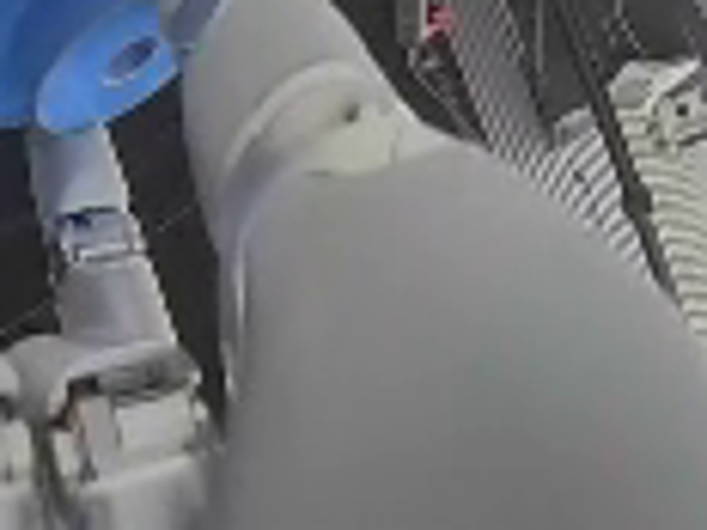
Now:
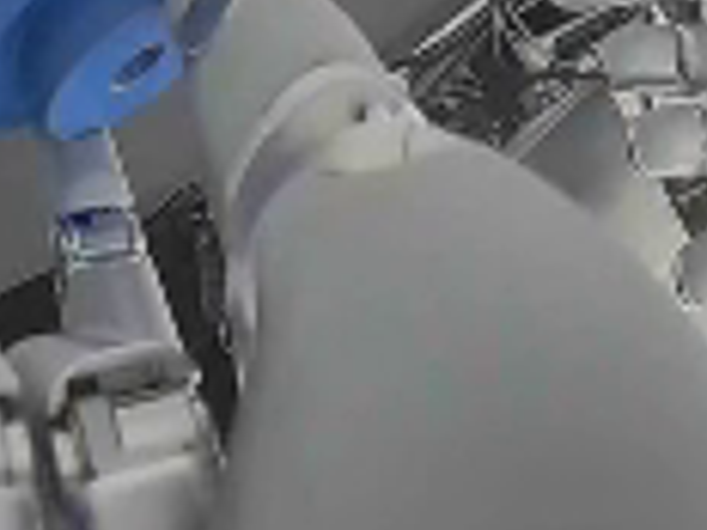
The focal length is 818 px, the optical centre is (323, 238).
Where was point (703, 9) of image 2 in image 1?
out of view
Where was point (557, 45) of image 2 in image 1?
out of view
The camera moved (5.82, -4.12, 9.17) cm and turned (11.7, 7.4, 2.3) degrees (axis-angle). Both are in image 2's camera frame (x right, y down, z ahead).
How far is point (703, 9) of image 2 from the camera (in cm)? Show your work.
Match in image 1: out of view, so can't triangulate
Depth ~ 22.1 cm
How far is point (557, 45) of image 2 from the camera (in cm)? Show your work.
Match in image 1: out of view, so can't triangulate
Depth ~ 65.8 cm
